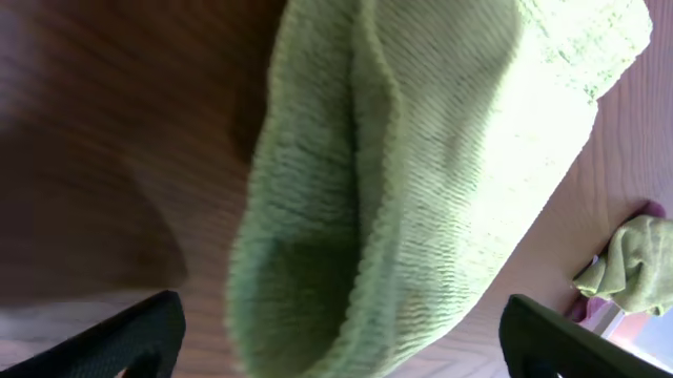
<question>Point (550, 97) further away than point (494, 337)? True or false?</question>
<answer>false</answer>
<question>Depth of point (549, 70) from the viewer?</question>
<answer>roughly 12.9 cm</answer>
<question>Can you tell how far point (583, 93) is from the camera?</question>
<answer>roughly 14.7 cm</answer>
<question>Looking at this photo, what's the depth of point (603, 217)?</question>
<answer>roughly 38.1 cm</answer>
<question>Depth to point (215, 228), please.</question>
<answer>roughly 10.2 cm</answer>
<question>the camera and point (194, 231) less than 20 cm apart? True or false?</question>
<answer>true</answer>
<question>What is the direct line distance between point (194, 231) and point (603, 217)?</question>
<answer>roughly 44.3 cm</answer>
